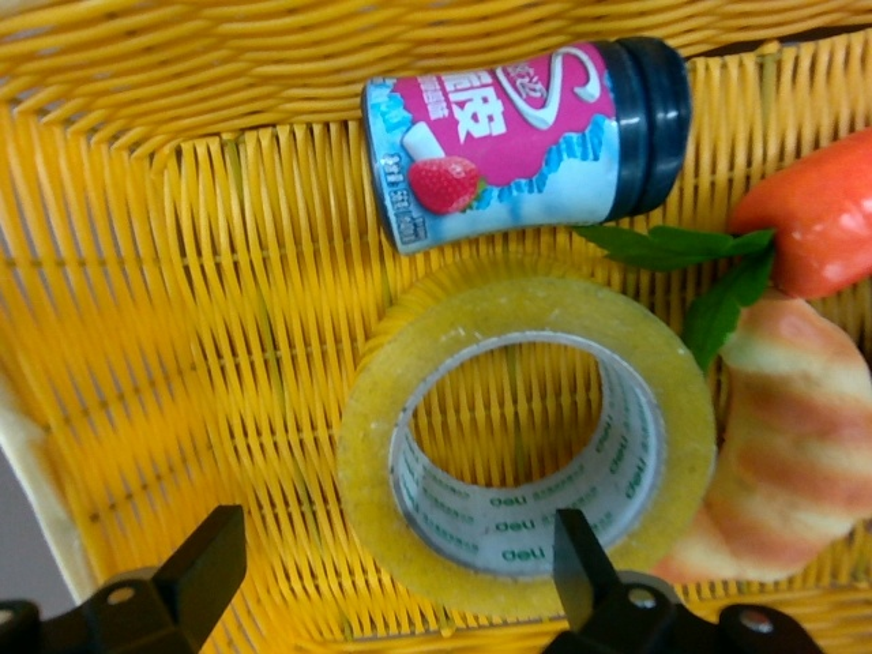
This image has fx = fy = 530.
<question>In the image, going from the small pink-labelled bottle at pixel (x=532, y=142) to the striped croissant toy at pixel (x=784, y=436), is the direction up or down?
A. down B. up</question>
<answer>A</answer>
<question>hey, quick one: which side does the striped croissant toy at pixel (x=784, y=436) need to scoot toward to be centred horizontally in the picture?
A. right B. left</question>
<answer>B</answer>
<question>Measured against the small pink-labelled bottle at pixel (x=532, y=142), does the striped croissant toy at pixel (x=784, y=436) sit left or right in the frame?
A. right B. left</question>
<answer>A</answer>
